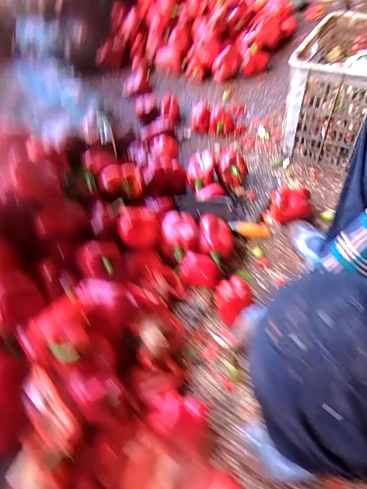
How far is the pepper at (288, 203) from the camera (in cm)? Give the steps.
Opposite edges: (264, 211), (313, 211)
Actual size ≈ 13.1 cm
Size in pixels = 313 − 264 = 49 px
Focal length ≈ 310 px
Depth = focal length × actual size ÷ size in pixels = 310 × 13.1 ÷ 49 = 82.9 cm
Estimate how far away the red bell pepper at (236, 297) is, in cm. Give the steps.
Opposite edges: (248, 283), (218, 315)
Actual size ≈ 9.5 cm
Size in pixels = √((248 − 218)² + (315 − 283)²) = 44 px
Depth = focal length × actual size ÷ size in pixels = 310 × 9.5 ÷ 44 = 66.9 cm
